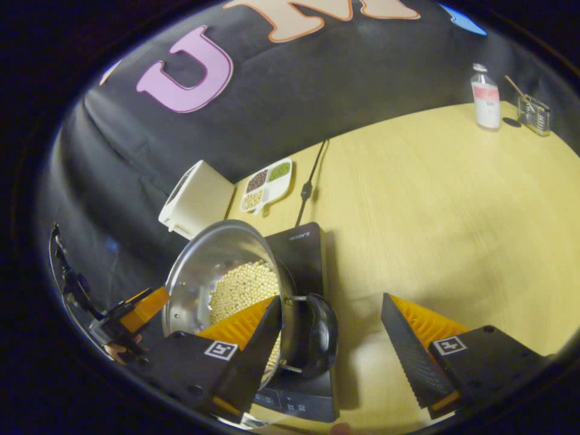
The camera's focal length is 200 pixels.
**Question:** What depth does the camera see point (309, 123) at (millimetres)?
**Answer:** Roughly 451 millimetres

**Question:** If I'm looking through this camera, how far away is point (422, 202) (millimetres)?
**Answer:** Roughly 242 millimetres

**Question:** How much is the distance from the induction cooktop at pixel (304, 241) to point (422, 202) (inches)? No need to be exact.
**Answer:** Roughly 8 inches

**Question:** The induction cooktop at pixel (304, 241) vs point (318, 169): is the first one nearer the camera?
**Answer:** Yep

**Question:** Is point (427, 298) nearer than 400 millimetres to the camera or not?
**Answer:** Yep

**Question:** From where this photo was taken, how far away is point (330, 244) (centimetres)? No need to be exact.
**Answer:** Roughly 30 centimetres

